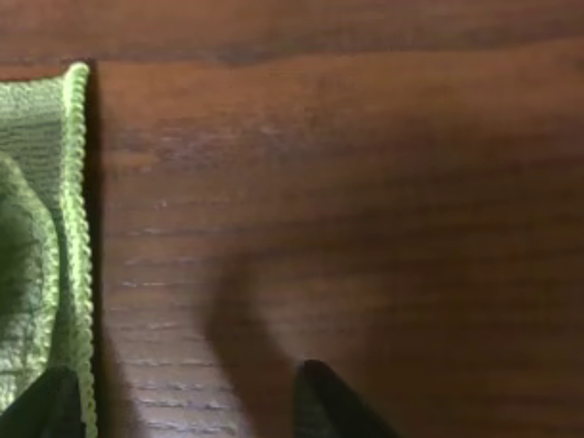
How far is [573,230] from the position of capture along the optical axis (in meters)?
0.114

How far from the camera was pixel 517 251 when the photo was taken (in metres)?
0.115

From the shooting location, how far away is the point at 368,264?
0.119 m

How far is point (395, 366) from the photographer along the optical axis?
11.6cm

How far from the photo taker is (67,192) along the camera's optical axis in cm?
12.6

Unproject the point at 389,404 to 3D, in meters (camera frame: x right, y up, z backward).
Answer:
(0.016, -0.032, -0.116)

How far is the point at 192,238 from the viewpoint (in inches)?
4.91

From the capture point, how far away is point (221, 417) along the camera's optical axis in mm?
120

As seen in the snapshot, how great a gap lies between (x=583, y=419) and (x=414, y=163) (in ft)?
0.161

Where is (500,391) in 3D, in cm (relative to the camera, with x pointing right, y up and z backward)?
(3.4, -2.9, -11.3)

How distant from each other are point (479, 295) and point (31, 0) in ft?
0.380

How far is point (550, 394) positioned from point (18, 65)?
126 millimetres

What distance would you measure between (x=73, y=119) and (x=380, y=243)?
0.068m

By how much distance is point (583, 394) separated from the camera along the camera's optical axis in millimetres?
111

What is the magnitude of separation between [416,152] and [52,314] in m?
0.078

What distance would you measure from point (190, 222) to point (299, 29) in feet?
0.147

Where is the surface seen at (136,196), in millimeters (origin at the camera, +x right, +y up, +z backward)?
(-33, 5, -128)

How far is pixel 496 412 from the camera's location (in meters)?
0.113
